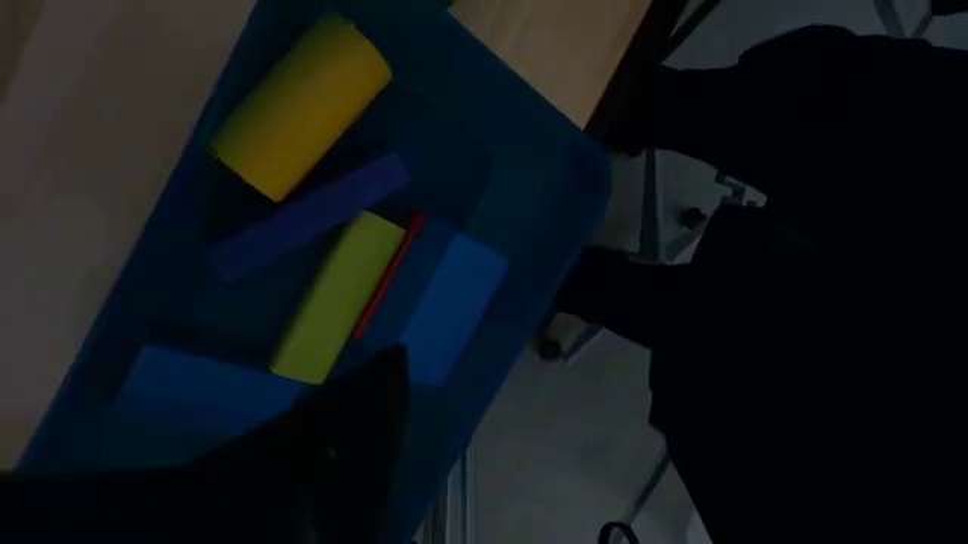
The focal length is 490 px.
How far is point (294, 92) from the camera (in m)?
0.148
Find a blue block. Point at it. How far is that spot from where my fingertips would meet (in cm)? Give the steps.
Where the fingertips would meet: pixel (532, 362), depth: about 11.0 cm
Blue block: pixel (344, 197), depth: about 17.0 cm
Ahead = object depth - fingertip depth = 17.0 - 11.0 = 6.0 cm
Right of the fingertips: about -6.0 cm
Down from the fingertips: about -4.7 cm
Total distance = sqrt(ahead^2 + right^2 + down^2) = sqrt(6.0^2 + (-6.0)^2 + (-4.7)^2) = 9.7 cm
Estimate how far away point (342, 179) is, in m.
0.168
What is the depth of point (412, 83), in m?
0.189
